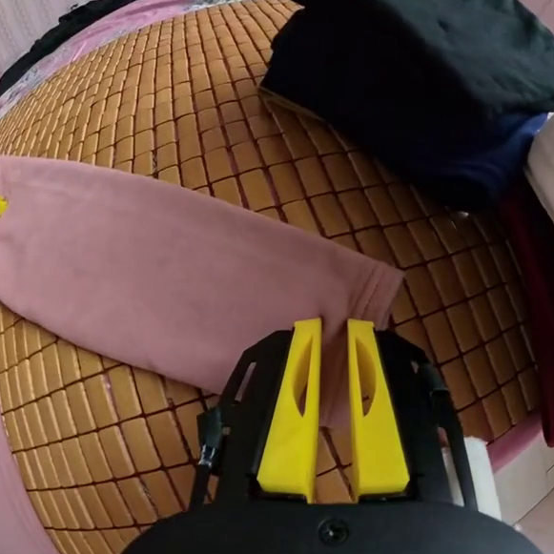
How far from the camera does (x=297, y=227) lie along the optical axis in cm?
23.4

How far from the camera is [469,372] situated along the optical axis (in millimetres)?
188

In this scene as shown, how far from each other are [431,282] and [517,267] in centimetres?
12.2

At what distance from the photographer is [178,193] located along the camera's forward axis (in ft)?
0.863

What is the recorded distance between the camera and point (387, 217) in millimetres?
242

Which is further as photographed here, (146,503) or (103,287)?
(103,287)

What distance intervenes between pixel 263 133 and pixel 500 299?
31.2 centimetres

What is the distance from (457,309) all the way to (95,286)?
350 mm

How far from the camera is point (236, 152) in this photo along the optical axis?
279 millimetres

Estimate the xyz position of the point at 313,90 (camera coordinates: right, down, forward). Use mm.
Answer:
(27, -196, 245)

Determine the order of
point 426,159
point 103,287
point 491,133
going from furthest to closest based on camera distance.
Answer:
point 103,287 > point 426,159 > point 491,133

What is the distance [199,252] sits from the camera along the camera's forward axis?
0.241 m

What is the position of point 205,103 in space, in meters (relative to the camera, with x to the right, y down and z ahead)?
(-0.102, -0.227, 0.315)

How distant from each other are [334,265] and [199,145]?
0.680ft

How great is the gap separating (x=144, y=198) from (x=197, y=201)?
0.213 feet

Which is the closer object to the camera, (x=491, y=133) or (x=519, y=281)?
(x=491, y=133)

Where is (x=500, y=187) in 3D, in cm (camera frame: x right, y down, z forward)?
(17.6, -8.3, 16.3)

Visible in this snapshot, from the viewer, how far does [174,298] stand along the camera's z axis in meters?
0.230

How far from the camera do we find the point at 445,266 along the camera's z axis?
0.222 meters

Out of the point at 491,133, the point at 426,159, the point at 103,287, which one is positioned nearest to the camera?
the point at 491,133

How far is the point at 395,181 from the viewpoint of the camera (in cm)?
25.6

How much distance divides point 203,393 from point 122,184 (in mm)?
242
